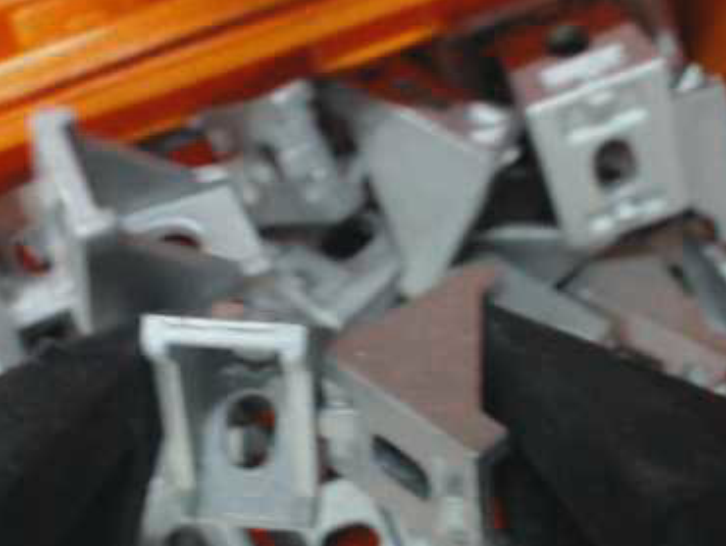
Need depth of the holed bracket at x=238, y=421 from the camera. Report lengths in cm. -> Estimated at 13.8 cm.
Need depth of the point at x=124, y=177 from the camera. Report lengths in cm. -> Estimated at 17.1 cm.
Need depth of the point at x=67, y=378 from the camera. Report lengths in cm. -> Estimated at 11.9 cm.
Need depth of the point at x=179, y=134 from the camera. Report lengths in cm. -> Estimated at 20.0 cm.
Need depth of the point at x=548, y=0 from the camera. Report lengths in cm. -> Estimated at 21.0 cm.
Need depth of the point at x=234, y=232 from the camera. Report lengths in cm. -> Estimated at 18.1 cm.
